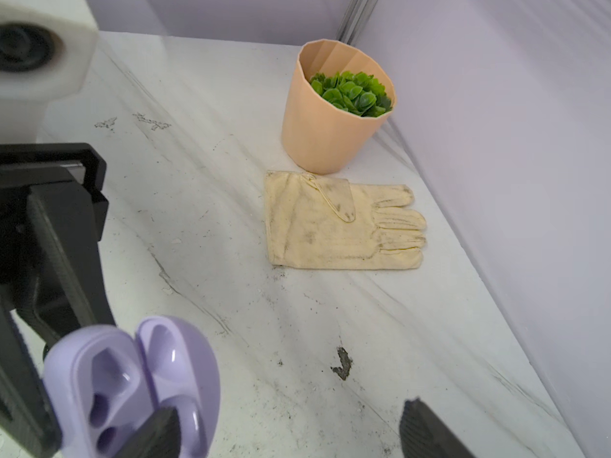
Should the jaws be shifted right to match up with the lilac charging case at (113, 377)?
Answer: no
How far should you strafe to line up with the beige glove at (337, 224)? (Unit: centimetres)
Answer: right: 7.3
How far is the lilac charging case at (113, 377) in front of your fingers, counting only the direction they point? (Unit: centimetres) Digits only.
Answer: 1.0
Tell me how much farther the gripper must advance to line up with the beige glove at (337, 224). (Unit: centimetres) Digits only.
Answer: 34.3
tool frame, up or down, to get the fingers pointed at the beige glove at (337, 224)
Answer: down
